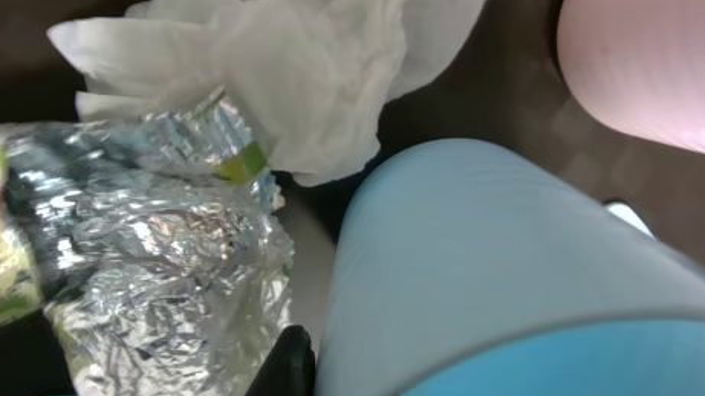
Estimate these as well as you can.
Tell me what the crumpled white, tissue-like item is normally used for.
A tissue or napkin like this is normally used for wiping hands, faces or spills.
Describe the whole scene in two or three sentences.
A close-up view shows a crumpled silver wrapper with yellow-green patches on the left and a crumpled white tissue or napkin above it. A smooth, curved light blue object fills the lower right, and part of a rounded pale pink object is at the upper right. They are seen against a dark brown surface.
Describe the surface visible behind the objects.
The surface is dark brown, with a faint pattern of lighter patches.
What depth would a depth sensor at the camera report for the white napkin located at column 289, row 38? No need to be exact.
0.11m
